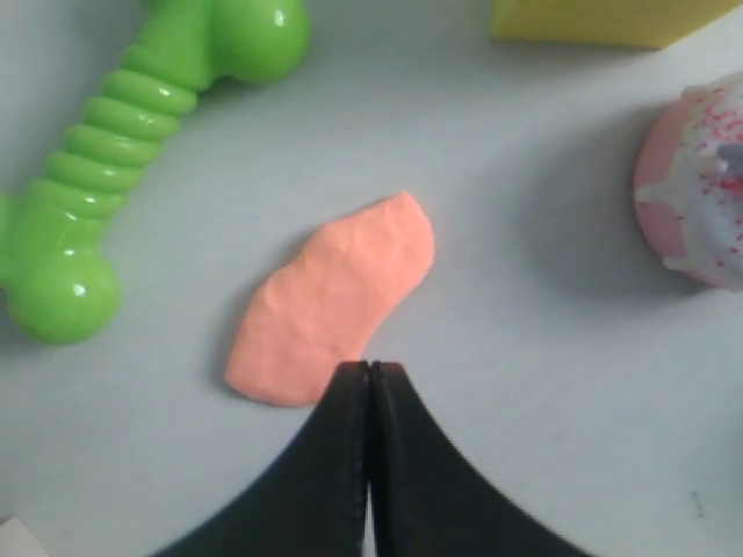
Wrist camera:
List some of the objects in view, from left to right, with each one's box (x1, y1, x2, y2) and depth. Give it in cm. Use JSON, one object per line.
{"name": "green bone toy", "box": [0, 0, 309, 343], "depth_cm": 16.7}
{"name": "orange flat piece", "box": [226, 193, 434, 406], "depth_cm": 18.6}
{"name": "pink and white ball", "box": [634, 72, 743, 291], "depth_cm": 16.3}

